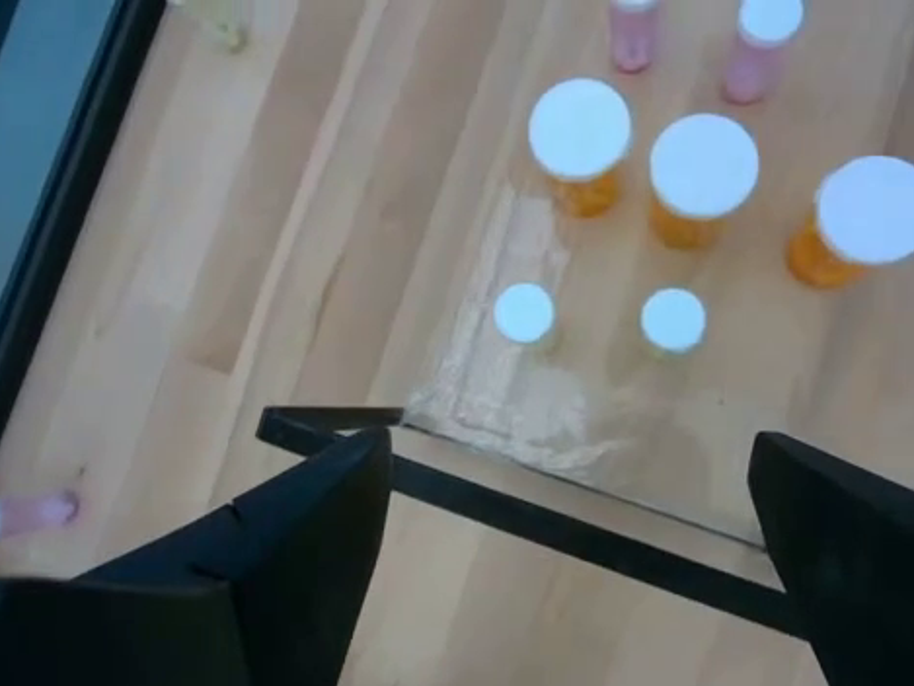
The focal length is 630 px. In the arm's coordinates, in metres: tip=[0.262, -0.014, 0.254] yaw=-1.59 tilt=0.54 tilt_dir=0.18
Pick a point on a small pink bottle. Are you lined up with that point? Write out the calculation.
Small pink bottle: pixel (753, 69)
Where the gripper would land: (586, 469)
Gap right in the picture ≈ 0.086 m
Gap up in the picture ≈ 0.191 m
Picture right, in the arm's axes = (cos(yaw), sin(yaw)) = (cos(-1.59), sin(-1.59)) = (-0.019, -1.000)
Picture up, in the arm's axes = (-sin(yaw), cos(yaw)) = (1.000, -0.019)
Move = gap right × picture right + gap up × picture up = 0.086 × (-0.019, -1.000) + 0.191 × (1.000, -0.019) = (0.189, -0.090) m
Goal = tip + move = (0.262, -0.014) + (0.189, -0.090) = (0.451, -0.104) m
Length of the move = √(0.189² + (-0.090)²) = 0.209 m
Lined up (within 0.02 m)? 0.209 ≥ 0.02, so no
